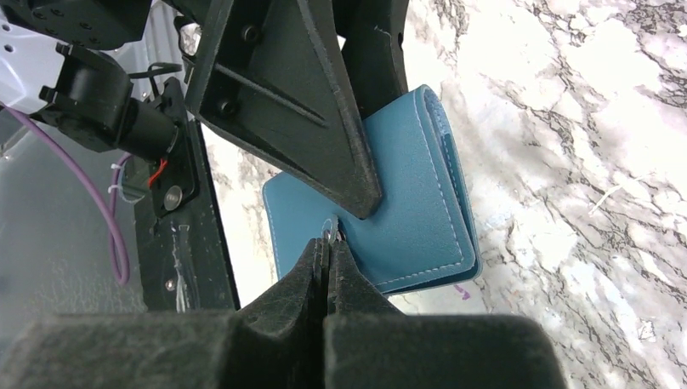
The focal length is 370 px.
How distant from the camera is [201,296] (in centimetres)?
37.5

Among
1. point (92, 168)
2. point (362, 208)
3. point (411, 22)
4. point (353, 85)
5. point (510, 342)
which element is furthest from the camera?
point (92, 168)

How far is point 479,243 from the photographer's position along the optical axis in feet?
0.85

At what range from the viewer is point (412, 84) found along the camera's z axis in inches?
12.78

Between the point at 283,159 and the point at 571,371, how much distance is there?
210 millimetres

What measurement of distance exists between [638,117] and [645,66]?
0.04 metres

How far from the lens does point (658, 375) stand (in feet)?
0.64

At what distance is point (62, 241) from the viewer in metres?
0.54

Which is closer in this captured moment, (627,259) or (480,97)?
(627,259)

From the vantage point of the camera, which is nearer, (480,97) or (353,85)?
(353,85)

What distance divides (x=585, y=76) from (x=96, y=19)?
1.027ft

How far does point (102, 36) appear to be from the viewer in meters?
0.22

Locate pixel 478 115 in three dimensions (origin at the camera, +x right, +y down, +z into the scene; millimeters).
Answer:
(105, -62, 288)

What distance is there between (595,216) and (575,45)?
12.8cm

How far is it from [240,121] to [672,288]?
0.812 ft

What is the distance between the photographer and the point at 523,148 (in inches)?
10.41

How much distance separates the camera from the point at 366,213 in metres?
0.14

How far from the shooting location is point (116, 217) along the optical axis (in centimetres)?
48.6

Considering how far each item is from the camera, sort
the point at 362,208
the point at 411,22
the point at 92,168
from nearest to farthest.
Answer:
1. the point at 362,208
2. the point at 411,22
3. the point at 92,168

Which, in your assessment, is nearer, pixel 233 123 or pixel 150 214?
pixel 233 123

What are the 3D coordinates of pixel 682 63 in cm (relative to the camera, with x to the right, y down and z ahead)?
(21.5, -8.3, 23.2)

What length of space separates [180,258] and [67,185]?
12.84 inches

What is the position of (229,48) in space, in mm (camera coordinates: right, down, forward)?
(-43, -55, 138)
